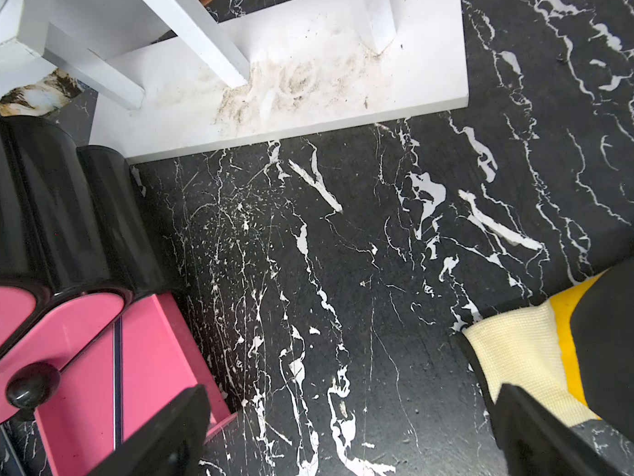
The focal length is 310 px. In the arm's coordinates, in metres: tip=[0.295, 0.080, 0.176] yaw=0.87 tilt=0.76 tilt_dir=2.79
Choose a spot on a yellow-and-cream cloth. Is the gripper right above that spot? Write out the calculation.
Yellow-and-cream cloth: pixel (526, 352)
Going straight down, the gripper lands at: (418, 345)
Gap right in the picture: about 0.076 m
Gap up in the picture: about 0.000 m
Picture right, in the arm's axes = (cos(yaw), sin(yaw)) = (cos(0.87), sin(0.87)) = (0.645, 0.764)
Picture up, in the arm's axes = (-sin(yaw), cos(yaw)) = (-0.764, 0.645)
Move = gap right * picture right + gap up * picture up = 0.076 * (0.645, 0.764) + 0.000 * (-0.764, 0.645) = (0.049, 0.058) m
Target = tip + move = (0.295, 0.080) + (0.049, 0.058) = (0.344, 0.138) m
Distance to move = sqrt(0.049^2 + 0.058^2) = 0.076 m
Lined up (within 0.02 m)? 0.076 >= 0.02, so no
